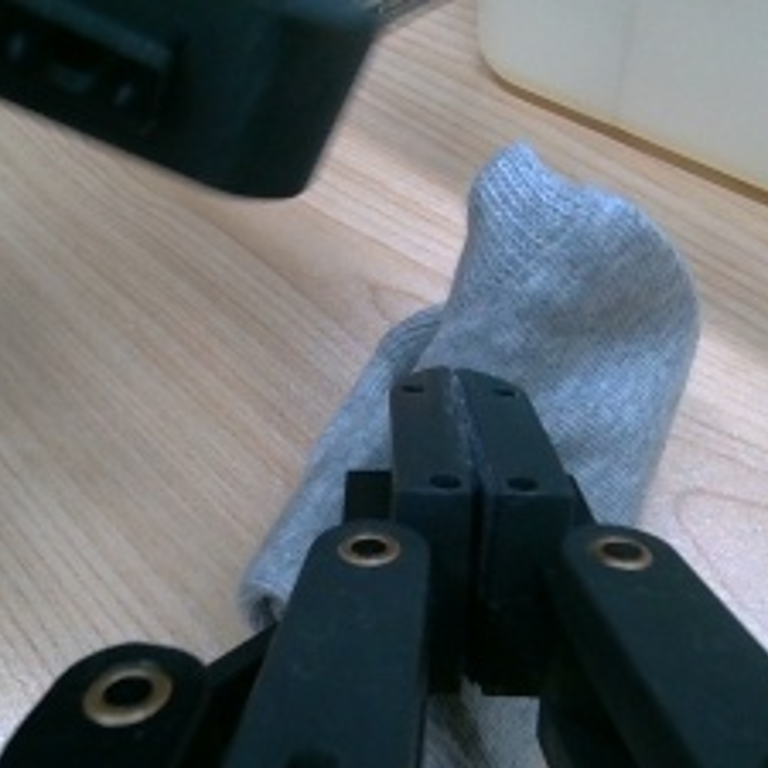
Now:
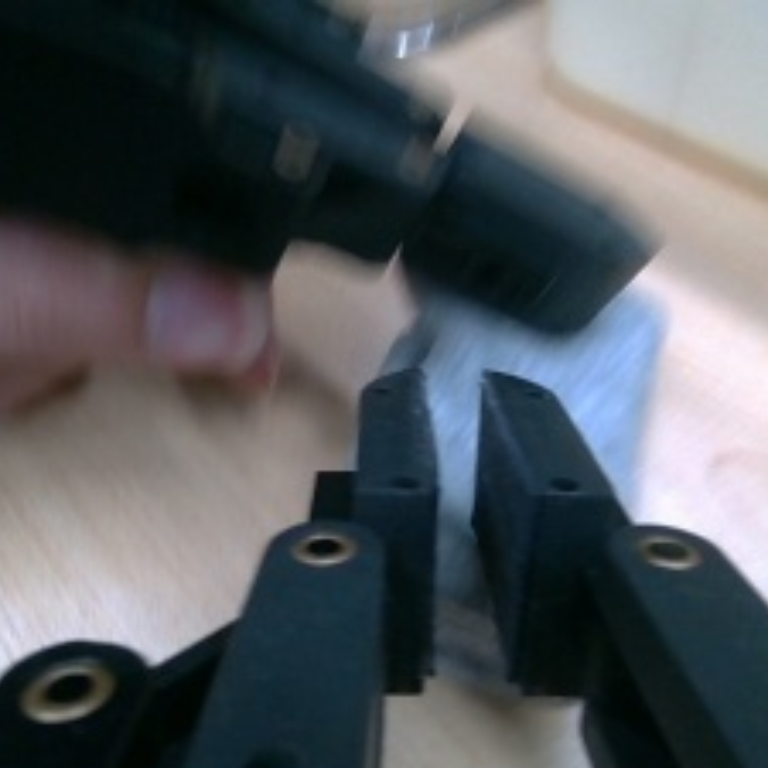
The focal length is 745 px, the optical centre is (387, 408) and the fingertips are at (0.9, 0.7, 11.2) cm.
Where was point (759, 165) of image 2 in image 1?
[717, 154]
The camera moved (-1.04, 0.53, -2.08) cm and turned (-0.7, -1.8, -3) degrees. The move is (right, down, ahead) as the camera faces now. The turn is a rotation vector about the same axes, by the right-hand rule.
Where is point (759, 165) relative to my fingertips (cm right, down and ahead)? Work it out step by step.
In image 1: (717, 154)
Lens distortion: small
Corrected for the turn = (717, 154) rotated by (0.7, 1.8, 3) degrees = (760, 159)
Shift in y = 159 − 165 = -6 px, too small to triangulate
Estimated depth ≈ 18.9 cm
Right of the camera = (x − centre x) × depth / focal length = (759 − 387) × 18.9 / 745 = 9.4 cm
Down from the camera = (y − centre y) × depth / focal length = (165 − 408) × 18.9 / 745 = -6.2 cm
From the fingertips = (right, down, depth) − fingertips = (9.4, -6.2, 18.9) − (0.9, 0.7, 11.2) = (8.5, -6.9, 7.7) cm
Between the fingers? no
